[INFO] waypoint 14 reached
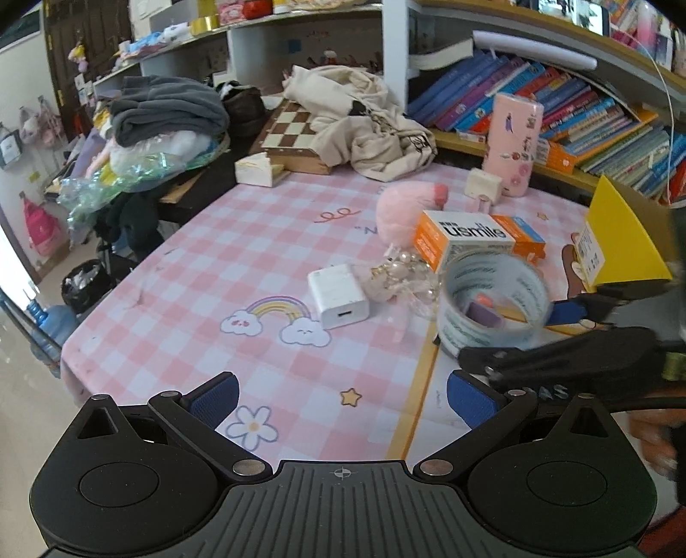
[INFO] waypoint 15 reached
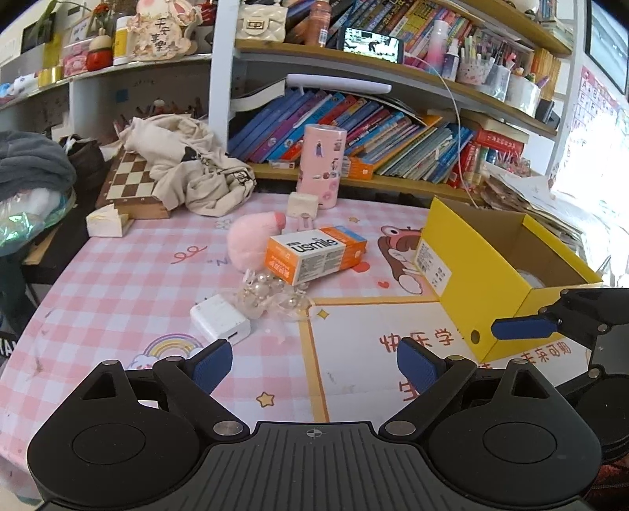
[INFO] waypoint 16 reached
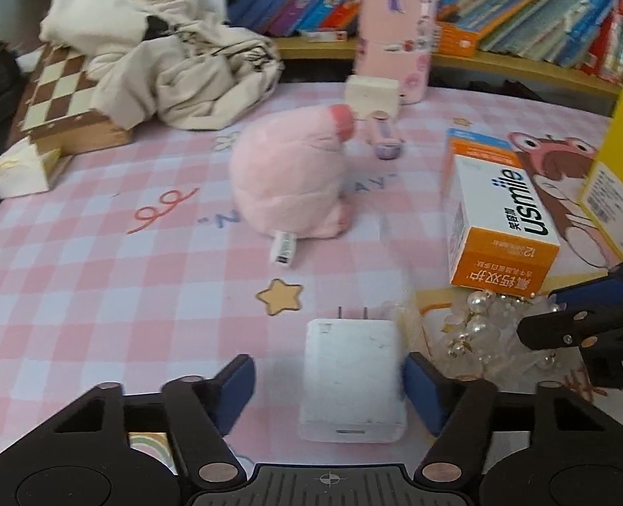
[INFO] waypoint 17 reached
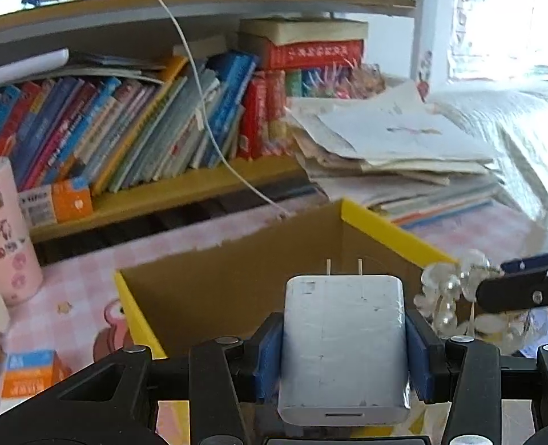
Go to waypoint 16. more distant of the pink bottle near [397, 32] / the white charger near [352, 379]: The pink bottle
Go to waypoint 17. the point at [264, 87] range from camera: 71.2 cm
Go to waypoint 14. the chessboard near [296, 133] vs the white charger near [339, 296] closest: The white charger
